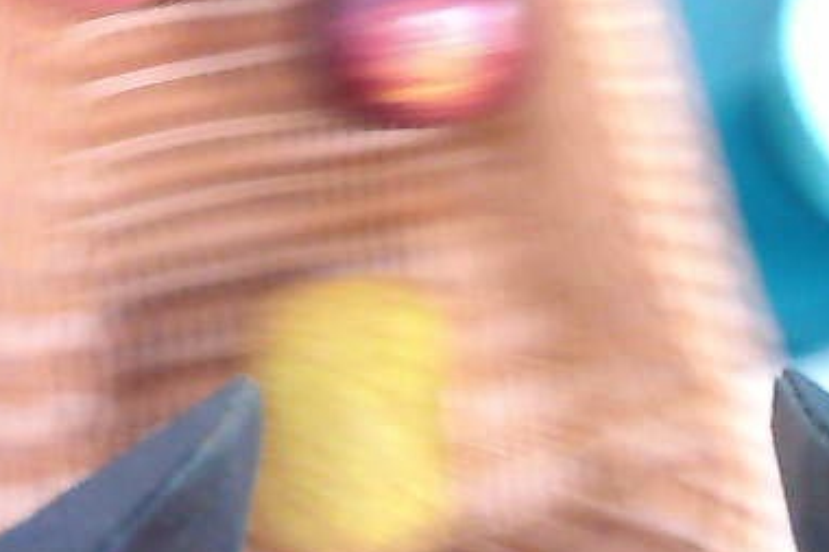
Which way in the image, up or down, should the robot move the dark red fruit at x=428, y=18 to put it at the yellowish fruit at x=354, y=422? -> down
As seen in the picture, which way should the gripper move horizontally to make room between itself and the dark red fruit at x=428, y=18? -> right
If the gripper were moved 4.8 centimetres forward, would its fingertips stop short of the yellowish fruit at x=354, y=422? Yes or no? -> yes
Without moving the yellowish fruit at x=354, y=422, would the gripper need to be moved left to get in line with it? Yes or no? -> yes
